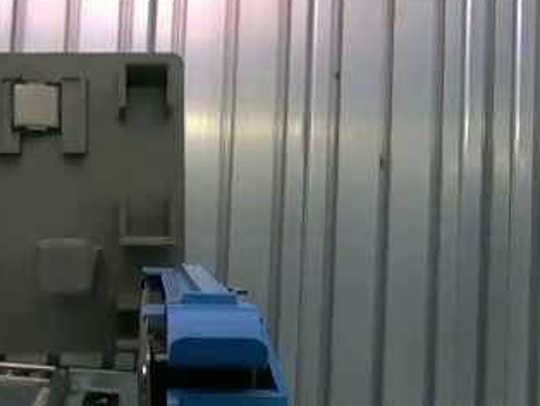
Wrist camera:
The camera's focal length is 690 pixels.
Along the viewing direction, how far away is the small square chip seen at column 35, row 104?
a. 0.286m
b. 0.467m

b. 0.467m

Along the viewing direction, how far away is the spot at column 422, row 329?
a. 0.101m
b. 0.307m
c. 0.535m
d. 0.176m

c. 0.535m

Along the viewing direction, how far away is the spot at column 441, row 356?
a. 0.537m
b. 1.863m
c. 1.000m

a. 0.537m

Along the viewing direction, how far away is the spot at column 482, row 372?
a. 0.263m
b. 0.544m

b. 0.544m

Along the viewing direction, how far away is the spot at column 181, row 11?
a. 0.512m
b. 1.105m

a. 0.512m

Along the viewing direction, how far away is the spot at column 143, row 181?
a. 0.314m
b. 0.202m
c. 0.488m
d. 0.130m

c. 0.488m

